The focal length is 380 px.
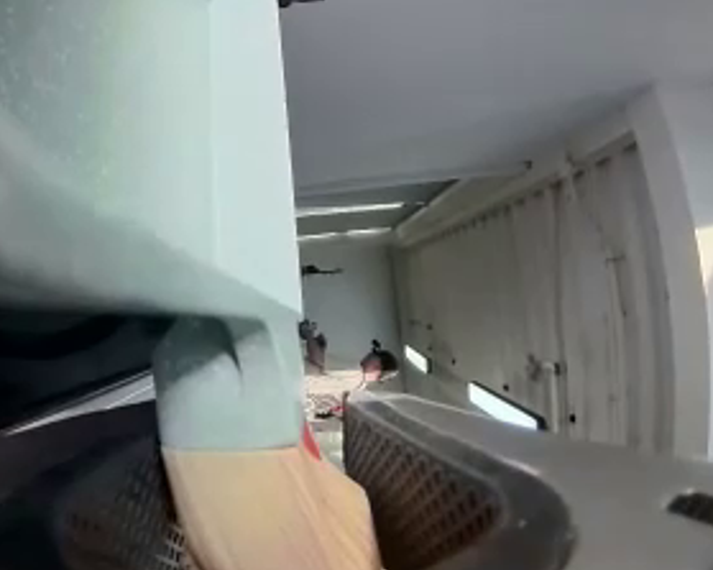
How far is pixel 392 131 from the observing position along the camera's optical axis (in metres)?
1.570

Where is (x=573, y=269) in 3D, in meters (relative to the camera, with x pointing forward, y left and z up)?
(2.546, -1.472, 0.067)

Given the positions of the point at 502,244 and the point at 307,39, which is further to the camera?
the point at 502,244

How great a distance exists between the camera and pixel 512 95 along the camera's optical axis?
4.503ft

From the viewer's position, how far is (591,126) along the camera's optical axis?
6.041 ft

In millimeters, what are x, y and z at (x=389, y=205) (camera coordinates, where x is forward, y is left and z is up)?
(3888, -349, 795)

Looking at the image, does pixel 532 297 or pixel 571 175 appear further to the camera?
pixel 532 297

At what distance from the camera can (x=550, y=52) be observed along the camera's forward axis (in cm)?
107.4

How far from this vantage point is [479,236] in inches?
148.93

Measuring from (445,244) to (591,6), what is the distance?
143.92 inches

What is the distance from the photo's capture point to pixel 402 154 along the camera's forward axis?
1875 millimetres

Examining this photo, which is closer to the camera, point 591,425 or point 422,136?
point 422,136

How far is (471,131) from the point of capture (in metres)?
1.702

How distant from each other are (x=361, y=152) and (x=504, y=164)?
3.776 ft

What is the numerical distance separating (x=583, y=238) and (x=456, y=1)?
2.066m

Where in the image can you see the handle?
[282, 563]

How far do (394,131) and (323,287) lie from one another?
2.644 metres

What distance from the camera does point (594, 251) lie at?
2.329 metres
